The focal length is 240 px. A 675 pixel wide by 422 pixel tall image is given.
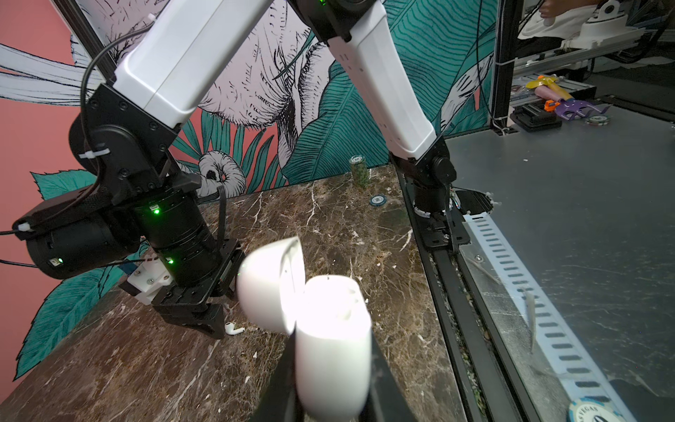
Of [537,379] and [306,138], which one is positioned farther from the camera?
[306,138]

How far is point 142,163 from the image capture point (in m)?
0.20

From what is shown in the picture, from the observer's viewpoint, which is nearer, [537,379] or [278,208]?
[537,379]

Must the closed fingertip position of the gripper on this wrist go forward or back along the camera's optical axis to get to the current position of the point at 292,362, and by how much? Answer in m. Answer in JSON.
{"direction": "back", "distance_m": 0.020}

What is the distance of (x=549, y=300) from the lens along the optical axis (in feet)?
0.95

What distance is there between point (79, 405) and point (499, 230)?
69.7 cm

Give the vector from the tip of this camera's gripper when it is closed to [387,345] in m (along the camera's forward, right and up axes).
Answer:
(0.209, 0.074, -0.118)

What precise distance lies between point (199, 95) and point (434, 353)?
0.36 m

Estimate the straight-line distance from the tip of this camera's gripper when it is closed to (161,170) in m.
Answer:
0.21

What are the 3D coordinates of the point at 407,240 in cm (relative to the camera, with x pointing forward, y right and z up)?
(43.1, 14.1, -6.2)

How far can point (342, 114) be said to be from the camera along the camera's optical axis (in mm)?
692

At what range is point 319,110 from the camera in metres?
0.69

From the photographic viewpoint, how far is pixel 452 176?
0.40 metres

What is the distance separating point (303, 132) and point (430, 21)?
0.42m

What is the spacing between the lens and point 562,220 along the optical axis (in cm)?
37.2

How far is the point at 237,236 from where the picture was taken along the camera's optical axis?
0.59 metres

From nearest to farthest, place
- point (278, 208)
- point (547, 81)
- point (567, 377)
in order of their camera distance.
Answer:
point (567, 377)
point (278, 208)
point (547, 81)

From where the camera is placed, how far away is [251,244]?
549 mm

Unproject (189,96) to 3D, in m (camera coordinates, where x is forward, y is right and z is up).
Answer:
(0.209, -0.124, 0.088)

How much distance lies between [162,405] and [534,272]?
0.53 meters

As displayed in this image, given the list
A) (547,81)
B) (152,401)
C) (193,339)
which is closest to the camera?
(152,401)

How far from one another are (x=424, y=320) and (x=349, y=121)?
542mm

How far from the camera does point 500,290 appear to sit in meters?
0.32

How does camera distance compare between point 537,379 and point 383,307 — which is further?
point 383,307

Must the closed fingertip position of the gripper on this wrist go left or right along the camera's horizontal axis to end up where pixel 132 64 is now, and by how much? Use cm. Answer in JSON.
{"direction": "left", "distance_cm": 15.5}

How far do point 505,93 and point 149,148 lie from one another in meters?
0.76

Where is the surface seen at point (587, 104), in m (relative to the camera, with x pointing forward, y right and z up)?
(0.590, 0.644, 0.230)
